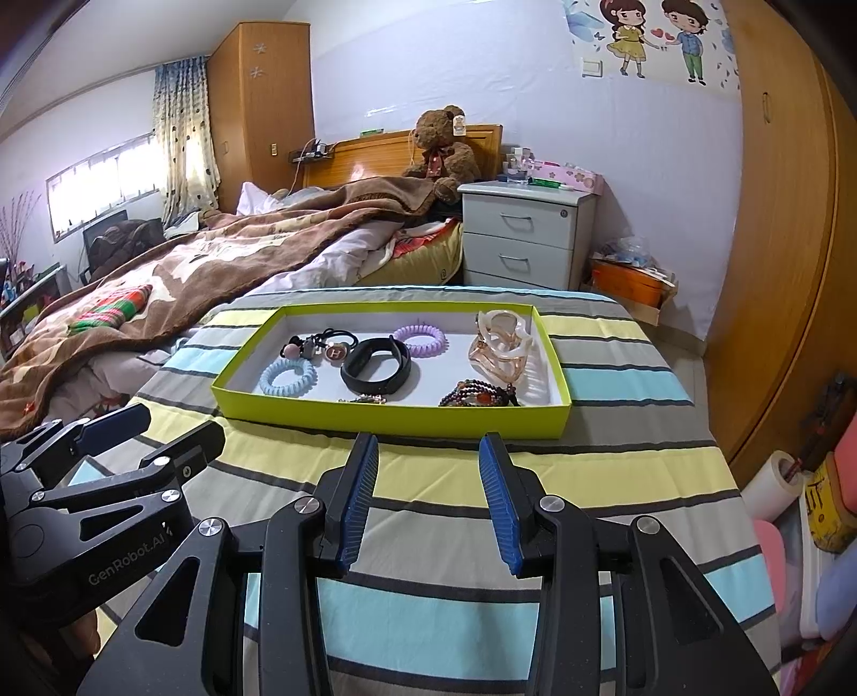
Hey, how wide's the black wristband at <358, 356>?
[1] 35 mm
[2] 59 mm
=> [2] 59 mm
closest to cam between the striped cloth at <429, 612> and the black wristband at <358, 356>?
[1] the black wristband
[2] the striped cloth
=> [2] the striped cloth
